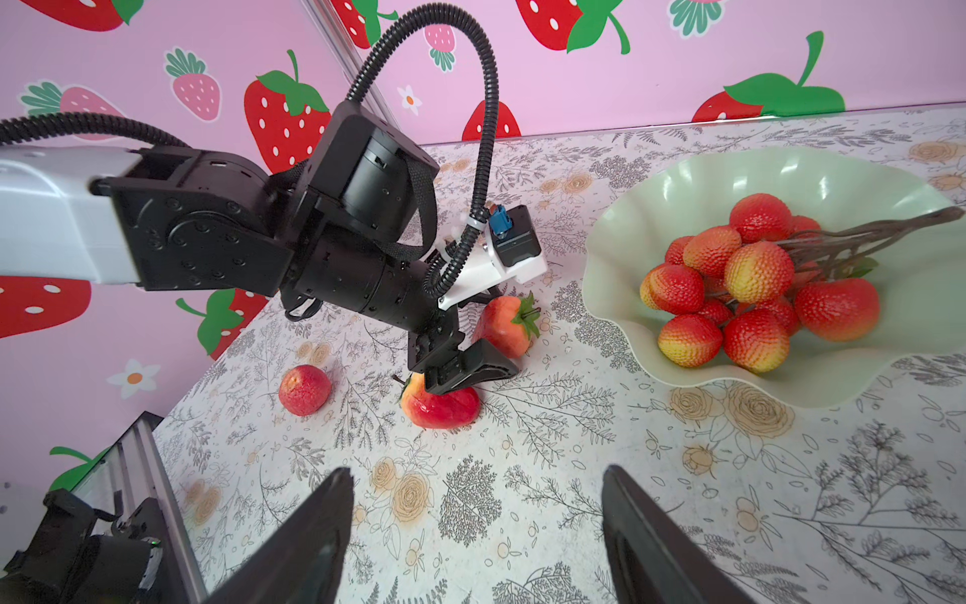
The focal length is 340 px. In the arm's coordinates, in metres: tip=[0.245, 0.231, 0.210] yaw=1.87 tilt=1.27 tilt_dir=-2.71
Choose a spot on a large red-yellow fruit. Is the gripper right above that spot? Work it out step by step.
Large red-yellow fruit: pixel (836, 307)
Spot straight below the gripper: (591, 578)
Gap right in the picture ~ 0.191 m
Gap up in the picture ~ 0.111 m
Picture right, in the arm's axes = (cos(yaw), sin(yaw)) = (cos(1.87), sin(1.87)) = (-0.295, 0.956)
Picture up, in the arm's axes = (-sin(yaw), cos(yaw)) = (-0.956, -0.295)
Move = gap right * picture right + gap up * picture up = 0.191 * (-0.295, 0.956) + 0.111 * (-0.956, -0.295) = (-0.162, 0.150) m
Goal = tip + move = (0.245, 0.231) + (-0.162, 0.150) = (0.083, 0.381) m
Length of the move = sqrt((-0.162)**2 + 0.150**2) = 0.221 m
Lined up (within 0.02 m)? 0.221 >= 0.02, so no
